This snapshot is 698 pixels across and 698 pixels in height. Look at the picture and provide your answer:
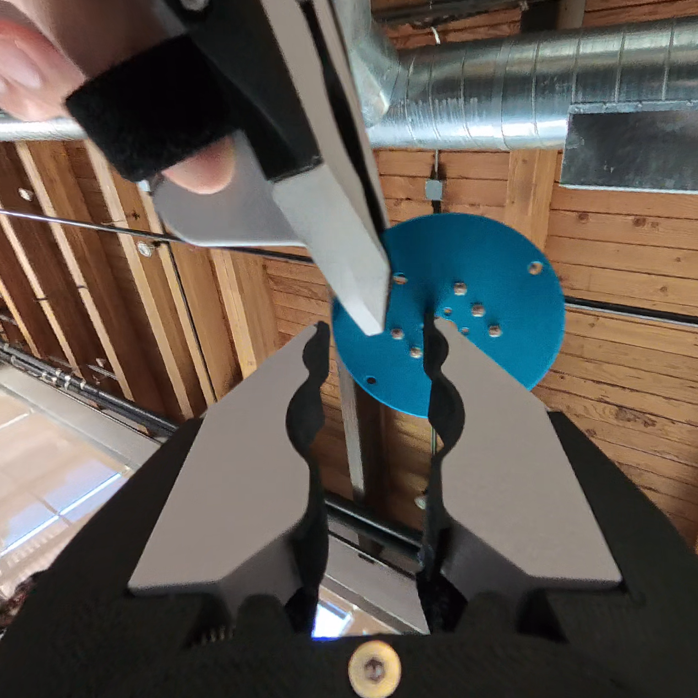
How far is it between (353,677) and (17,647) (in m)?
0.043

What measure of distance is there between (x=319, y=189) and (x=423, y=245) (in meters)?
0.044

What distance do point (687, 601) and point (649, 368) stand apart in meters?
2.612

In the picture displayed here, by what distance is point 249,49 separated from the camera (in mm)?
88

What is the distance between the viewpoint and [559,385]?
2522 millimetres

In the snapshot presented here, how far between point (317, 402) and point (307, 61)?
8.0 cm

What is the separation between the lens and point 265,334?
148.55 inches

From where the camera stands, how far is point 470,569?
2.63 inches

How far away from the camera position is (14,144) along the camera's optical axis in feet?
14.874

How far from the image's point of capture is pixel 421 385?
0.164 meters

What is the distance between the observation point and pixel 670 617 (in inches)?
2.15

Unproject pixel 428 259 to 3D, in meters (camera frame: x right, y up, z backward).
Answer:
(0.026, 0.029, -0.142)

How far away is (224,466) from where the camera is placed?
83 mm

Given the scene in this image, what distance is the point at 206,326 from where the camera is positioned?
4.143 metres

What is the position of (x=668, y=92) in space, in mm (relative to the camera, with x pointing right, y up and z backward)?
(902, 719, -1200)

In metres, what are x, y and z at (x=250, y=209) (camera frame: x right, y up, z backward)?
(-0.027, 0.039, -0.128)

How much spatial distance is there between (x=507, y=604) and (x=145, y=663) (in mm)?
47
